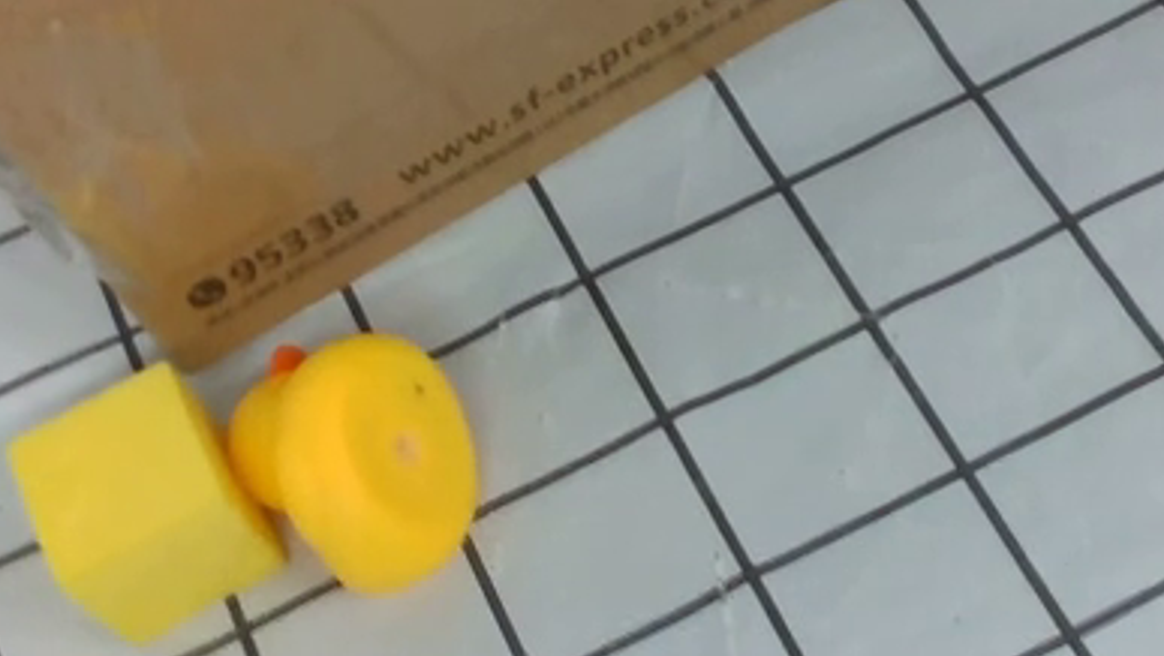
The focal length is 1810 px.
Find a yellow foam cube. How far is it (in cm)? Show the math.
Location: (145, 522)
Endpoints: (82, 404), (198, 612)
Apparent size = sqrt((198 - 82)^2 + (612 - 404)^2) = 238 px
True size ≈ 4.8 cm
Distance = focal length * true size / apparent size = 1810 * 4.8 / 238 = 36.5 cm
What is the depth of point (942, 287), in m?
0.386
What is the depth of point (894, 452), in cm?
37.0
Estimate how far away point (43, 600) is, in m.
0.380
